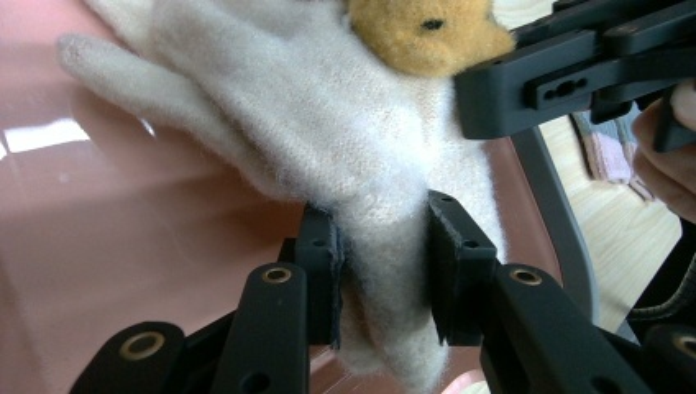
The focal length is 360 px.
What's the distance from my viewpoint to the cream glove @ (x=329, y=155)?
The camera is 8.6cm from the cream glove @ (x=329, y=155).
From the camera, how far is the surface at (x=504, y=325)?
6.3cm, roughly.
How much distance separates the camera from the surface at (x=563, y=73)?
Its depth is about 10.4cm.
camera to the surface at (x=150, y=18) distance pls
The surface at (x=150, y=18) sits about 11.1cm away.
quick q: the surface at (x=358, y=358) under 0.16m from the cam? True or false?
True.
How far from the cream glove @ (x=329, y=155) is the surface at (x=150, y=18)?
Around 7.8cm.
